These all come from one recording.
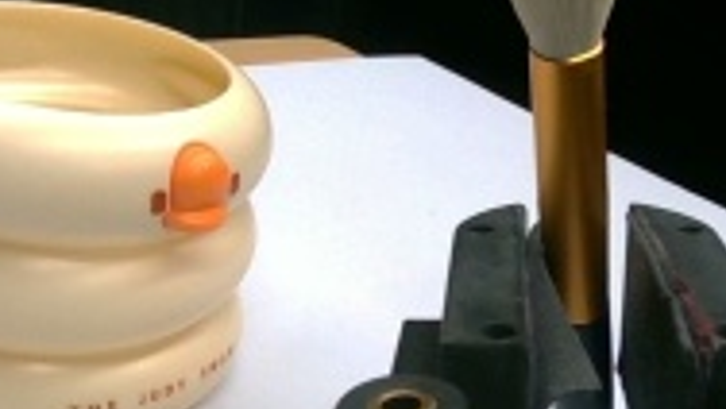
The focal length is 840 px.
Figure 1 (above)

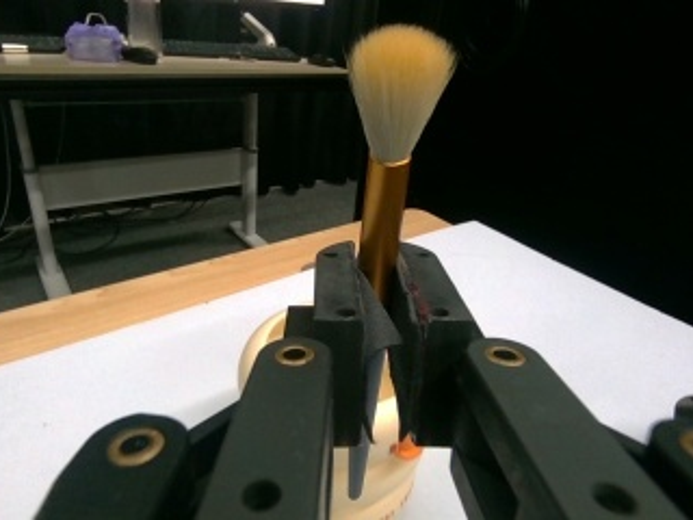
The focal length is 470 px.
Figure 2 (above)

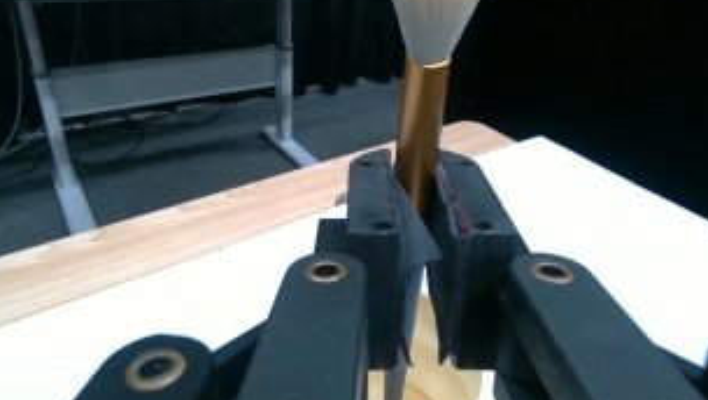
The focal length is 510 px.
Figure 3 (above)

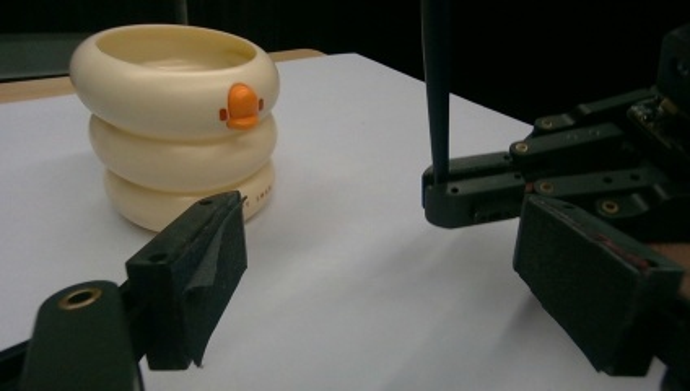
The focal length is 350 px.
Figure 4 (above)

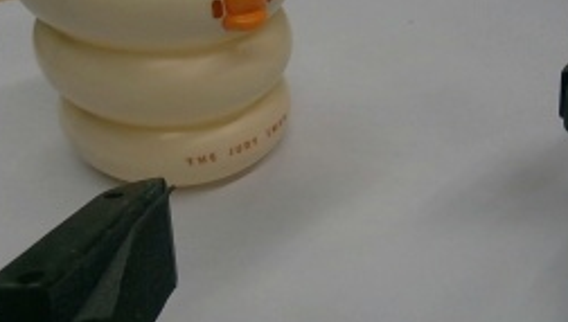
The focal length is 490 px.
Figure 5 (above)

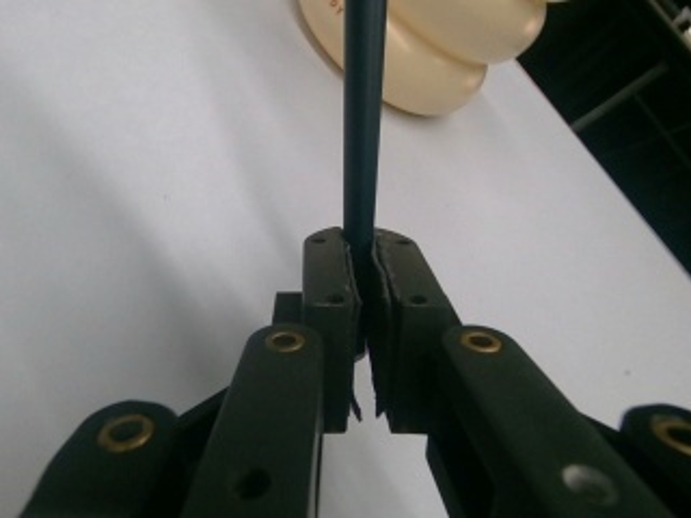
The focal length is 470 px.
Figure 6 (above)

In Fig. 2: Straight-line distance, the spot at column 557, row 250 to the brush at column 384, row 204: 1.254 meters.
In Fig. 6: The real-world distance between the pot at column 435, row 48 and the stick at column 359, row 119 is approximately 0.128 meters.
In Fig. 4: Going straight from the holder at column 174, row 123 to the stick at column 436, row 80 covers 0.117 meters.
